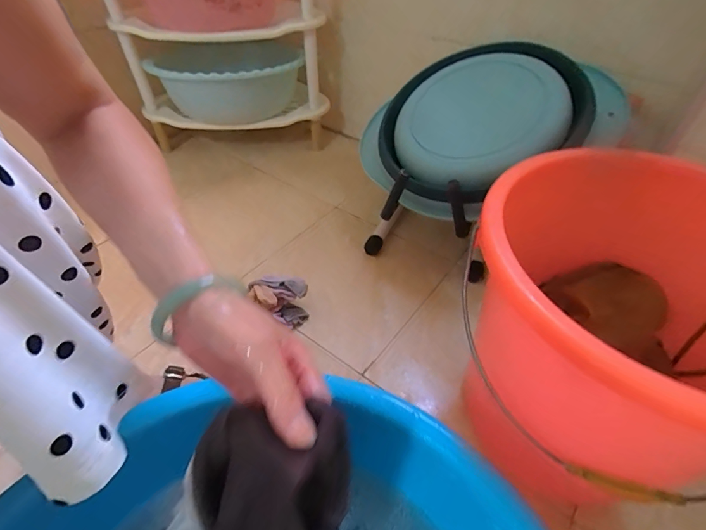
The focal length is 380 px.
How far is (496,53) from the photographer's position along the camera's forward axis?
26.54 inches

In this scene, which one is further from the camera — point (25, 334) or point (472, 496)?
point (472, 496)

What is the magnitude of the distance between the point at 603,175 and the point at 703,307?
197mm

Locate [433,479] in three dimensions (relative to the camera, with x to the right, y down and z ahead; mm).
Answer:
(72, 192, 342)

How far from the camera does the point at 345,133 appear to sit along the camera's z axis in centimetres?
110.2

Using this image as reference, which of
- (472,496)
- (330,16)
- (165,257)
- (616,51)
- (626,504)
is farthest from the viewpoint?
(330,16)

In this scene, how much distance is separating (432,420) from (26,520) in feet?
1.237

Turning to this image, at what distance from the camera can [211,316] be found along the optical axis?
0.784ft

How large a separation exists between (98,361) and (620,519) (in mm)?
549

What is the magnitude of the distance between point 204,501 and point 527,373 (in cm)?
30.8

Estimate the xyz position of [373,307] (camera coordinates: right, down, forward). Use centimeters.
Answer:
(3.6, 7.4, 66.7)

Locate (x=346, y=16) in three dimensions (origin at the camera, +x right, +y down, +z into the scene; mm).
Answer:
(-15, -591, 907)

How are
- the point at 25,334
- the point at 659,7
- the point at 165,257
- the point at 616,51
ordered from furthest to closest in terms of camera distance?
the point at 616,51 > the point at 659,7 > the point at 165,257 > the point at 25,334

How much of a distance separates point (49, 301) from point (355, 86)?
37.18 inches

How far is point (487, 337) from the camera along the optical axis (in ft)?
1.336

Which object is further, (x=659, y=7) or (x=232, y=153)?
(x=232, y=153)

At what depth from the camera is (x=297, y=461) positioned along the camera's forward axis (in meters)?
0.214

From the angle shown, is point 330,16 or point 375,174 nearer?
point 375,174

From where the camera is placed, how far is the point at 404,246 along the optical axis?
0.764 meters

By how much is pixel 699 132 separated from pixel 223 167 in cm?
91.3

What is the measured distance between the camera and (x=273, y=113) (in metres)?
0.978

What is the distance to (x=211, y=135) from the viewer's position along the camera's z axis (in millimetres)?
1070

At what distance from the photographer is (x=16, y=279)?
0.197 m
